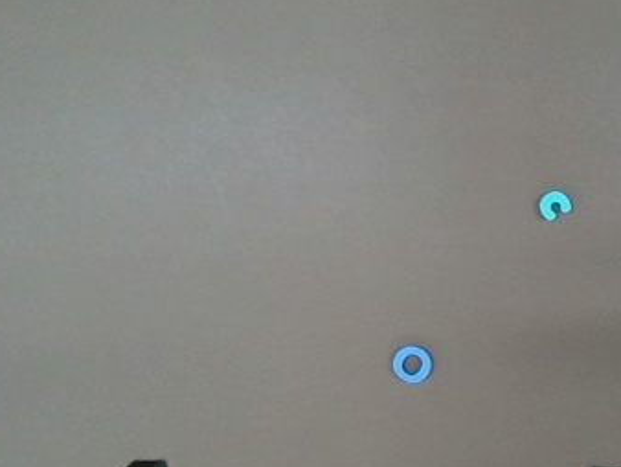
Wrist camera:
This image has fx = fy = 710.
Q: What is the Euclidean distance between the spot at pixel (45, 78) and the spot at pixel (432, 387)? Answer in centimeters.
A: 43.5 centimetres
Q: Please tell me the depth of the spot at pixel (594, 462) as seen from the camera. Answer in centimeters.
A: 59.0 centimetres
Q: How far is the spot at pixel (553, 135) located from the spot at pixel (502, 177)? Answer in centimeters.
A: 5.6 centimetres
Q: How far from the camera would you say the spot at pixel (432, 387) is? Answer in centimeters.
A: 61.5 centimetres
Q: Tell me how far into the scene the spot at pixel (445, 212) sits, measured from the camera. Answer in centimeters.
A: 60.3 centimetres
